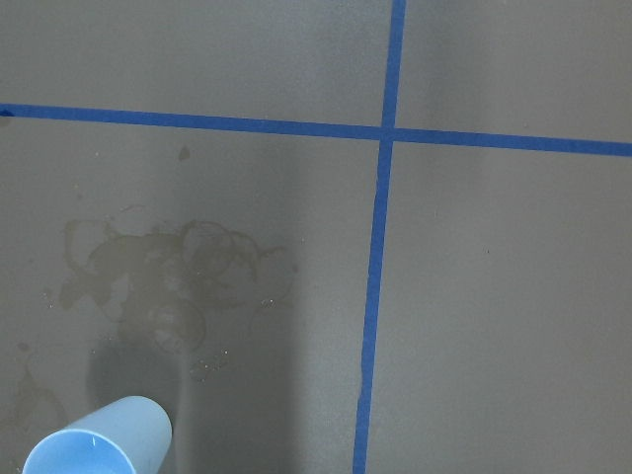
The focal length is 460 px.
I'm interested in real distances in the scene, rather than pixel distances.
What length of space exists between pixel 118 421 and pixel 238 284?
124mm

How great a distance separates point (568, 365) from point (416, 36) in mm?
274

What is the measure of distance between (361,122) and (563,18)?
0.165m

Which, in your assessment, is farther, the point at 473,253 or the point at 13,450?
the point at 13,450

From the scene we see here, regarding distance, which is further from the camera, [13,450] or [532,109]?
[13,450]

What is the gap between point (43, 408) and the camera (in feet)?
1.216

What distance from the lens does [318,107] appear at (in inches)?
13.69

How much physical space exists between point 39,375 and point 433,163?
14.04 inches

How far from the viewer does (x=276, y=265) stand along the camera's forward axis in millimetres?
354

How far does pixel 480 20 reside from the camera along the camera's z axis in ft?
1.108

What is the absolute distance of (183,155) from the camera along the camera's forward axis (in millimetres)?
356

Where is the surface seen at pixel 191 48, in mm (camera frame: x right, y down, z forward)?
(-97, -144, 352)

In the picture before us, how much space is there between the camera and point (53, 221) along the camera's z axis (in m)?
0.364

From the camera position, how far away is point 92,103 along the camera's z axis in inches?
14.14

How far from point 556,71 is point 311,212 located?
209 millimetres

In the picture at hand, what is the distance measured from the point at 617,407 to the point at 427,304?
16.3cm

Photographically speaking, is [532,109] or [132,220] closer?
[532,109]

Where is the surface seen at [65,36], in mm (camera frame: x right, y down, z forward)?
(-198, -158, 359)

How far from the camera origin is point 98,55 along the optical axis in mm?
357

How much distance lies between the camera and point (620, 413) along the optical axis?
1.125 feet

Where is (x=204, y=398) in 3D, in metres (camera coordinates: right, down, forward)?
(-0.088, 0.130, 0.362)
